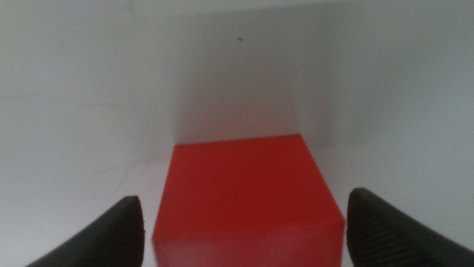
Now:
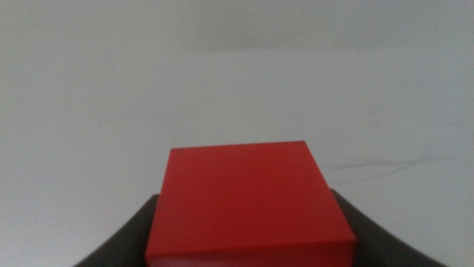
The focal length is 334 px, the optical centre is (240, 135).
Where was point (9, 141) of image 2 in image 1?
[349, 123]
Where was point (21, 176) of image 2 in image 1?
[353, 171]
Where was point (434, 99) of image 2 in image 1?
out of view
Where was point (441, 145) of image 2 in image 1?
out of view
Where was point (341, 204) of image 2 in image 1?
on the gripper
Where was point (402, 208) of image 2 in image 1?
out of view
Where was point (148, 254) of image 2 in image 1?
on the gripper
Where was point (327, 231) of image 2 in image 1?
on the gripper
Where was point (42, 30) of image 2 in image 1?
out of view
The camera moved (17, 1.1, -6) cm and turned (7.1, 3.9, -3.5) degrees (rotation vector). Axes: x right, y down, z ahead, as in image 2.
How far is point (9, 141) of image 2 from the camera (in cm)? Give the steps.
Match in image 1: (349, 123)
Lens distortion: small
With the camera's turn undone = (349, 123) rotated by (-7.1, -3.9, 3.5) degrees = (324, 170)
Parallax in x = 324 - 9 = 315 px
Pixels from centre = 324 - 240 = 84 px
Depth = (focal length * move right - pixels from centre * move ahead) / parallax = (334 * 17 - 84 * (-6)) / 315 = (5678 - (-504)) / 315 = 6182 / 315 = 19.6 cm
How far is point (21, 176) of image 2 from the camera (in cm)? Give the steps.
Match in image 1: (353, 171)
Lens distortion: small
With the camera's turn undone = (353, 171) rotated by (-7.1, -3.9, 3.5) degrees = (327, 219)
Parallax in x = 327 - 21 = 306 px
Pixels from centre = 327 - 240 = 87 px
Depth = (focal length * move right - pixels from centre * move ahead) / parallax = (334 * 17 - 87 * (-6)) / 306 = (5678 - (-522)) / 306 = 6200 / 306 = 20.3 cm
